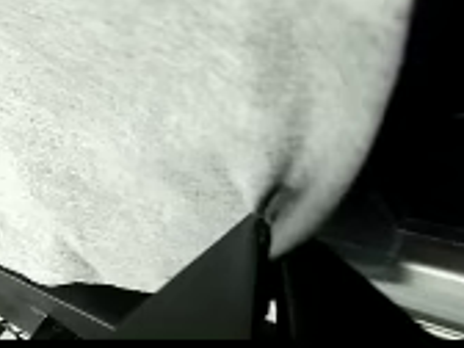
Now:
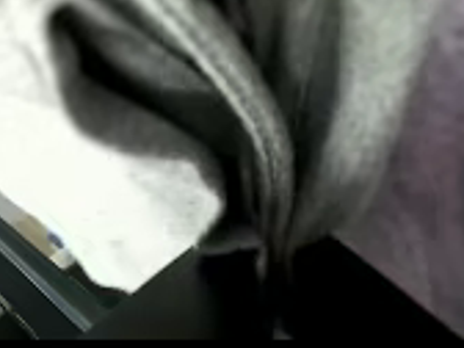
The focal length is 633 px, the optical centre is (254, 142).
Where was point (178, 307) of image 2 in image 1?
on the gripper
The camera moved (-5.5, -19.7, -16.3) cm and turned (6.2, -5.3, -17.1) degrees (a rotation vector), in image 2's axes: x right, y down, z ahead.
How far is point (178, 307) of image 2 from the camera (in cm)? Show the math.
In image 1: it moves with the camera, so can't triangulate
Depth by eye ≈ 10.8 cm
